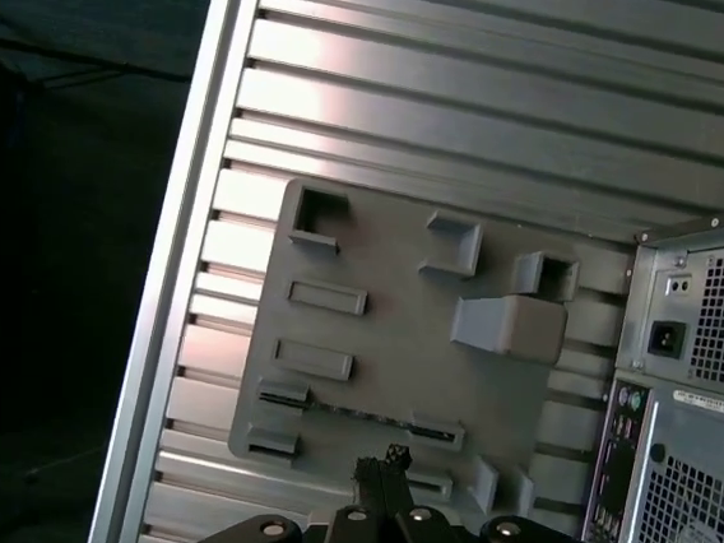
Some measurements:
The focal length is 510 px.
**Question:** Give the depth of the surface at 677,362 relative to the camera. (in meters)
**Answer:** 0.325 meters

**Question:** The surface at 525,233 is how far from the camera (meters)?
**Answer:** 0.379 meters

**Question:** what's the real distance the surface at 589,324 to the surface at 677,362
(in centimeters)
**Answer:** 6.7 centimeters

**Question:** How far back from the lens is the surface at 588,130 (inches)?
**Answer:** 15.3 inches

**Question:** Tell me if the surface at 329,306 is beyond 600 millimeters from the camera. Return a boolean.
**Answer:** false

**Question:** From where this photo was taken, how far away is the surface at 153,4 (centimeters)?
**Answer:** 126.9 centimeters

